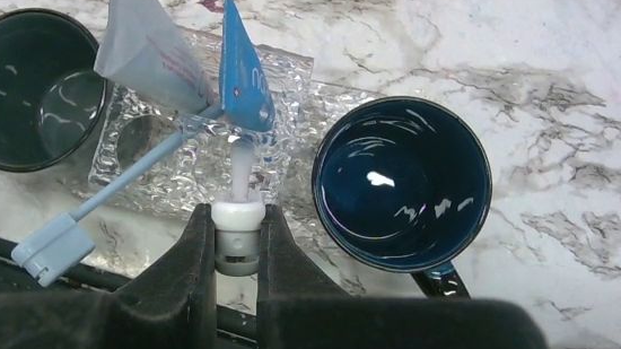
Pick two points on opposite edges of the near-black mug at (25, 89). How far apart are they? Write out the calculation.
True span ≈ 8.9 cm
Edge pixels: (0, 168), (51, 11)
Span in the image = √((51 − 0)² + (168 − 11)²) = 165 px
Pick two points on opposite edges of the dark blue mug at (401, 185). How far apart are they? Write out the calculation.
True span ≈ 8.8 cm
Edge pixels: (382, 269), (421, 100)
Span in the image = √((421 − 382)² + (269 − 100)²) = 173 px
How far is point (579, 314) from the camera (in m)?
0.295
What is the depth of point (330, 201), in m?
0.302
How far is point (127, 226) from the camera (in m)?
0.317
